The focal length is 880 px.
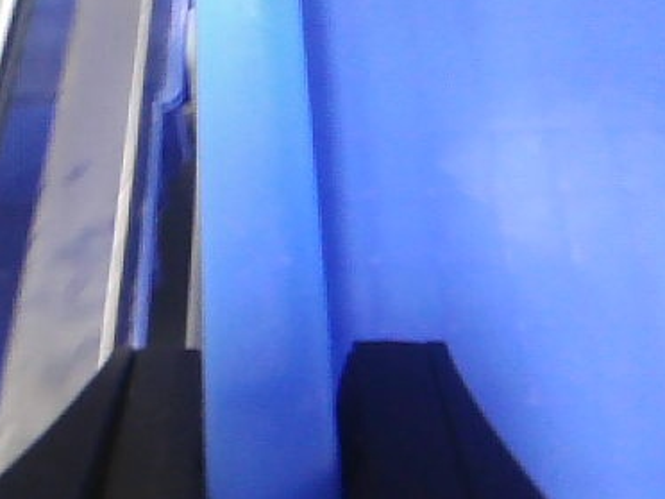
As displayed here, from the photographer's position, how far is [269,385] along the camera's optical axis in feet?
0.326

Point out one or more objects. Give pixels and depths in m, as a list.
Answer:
- blue bin [571,206]: 0.289 m

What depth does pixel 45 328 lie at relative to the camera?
0.337 meters

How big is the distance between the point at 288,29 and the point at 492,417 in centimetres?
17.0

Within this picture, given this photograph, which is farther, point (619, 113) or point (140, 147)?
point (140, 147)

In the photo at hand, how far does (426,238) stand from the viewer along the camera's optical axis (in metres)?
0.287

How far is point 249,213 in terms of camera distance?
120 millimetres

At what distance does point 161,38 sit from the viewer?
425 millimetres

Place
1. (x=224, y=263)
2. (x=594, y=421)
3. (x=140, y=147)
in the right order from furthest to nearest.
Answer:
(x=140, y=147) > (x=594, y=421) > (x=224, y=263)

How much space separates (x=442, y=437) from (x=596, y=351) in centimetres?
19.3

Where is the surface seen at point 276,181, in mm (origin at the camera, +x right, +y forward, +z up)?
(-8, 123, 9)

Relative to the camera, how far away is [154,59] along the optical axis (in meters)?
0.413

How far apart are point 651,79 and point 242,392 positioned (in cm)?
24.4

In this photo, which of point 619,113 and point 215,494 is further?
point 619,113

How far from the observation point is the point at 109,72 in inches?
15.71

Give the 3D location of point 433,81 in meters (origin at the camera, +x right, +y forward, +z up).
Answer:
(0.035, 0.302, 0.057)

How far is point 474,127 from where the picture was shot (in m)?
0.296

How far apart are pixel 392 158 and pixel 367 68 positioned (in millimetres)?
34
